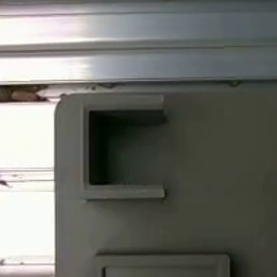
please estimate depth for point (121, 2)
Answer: 253 mm
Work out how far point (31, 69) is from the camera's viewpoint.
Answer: 249 mm
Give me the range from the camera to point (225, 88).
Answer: 248 mm
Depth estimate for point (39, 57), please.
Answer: 250 mm
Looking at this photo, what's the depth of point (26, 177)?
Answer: 245 mm
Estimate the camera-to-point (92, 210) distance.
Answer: 235 mm
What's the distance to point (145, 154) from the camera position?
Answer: 237 mm
